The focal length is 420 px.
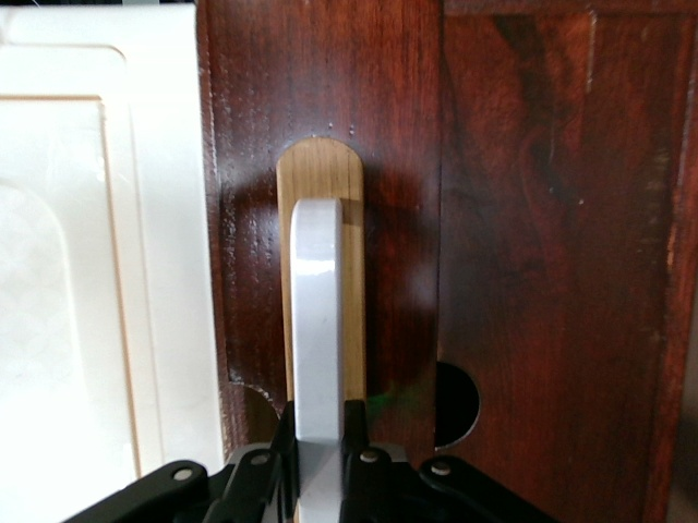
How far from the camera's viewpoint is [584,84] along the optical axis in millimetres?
162

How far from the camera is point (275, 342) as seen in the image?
0.182 meters

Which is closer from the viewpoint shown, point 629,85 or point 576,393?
point 629,85

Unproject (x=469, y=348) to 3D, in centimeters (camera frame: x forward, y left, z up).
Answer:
(18.0, -5.0, -3.4)

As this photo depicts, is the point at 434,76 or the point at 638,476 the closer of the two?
the point at 434,76

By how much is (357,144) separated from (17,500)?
22.7 centimetres

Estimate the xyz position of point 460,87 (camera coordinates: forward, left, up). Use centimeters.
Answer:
(16.2, -4.2, 6.9)

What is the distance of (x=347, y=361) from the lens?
15.1 centimetres

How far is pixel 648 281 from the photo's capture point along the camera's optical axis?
175 millimetres

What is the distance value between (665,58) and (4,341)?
29.6cm

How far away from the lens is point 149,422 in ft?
0.625

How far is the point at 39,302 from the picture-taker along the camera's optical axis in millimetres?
181

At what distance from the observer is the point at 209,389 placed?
0.613ft

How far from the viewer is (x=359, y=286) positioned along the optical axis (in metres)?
0.151

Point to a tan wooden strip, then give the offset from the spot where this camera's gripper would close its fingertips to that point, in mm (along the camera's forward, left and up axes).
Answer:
[319,163], offset (-11, 0, 90)

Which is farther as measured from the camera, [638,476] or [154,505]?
[638,476]

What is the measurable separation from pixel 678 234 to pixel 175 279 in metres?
0.209

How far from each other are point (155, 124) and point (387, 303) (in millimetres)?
118
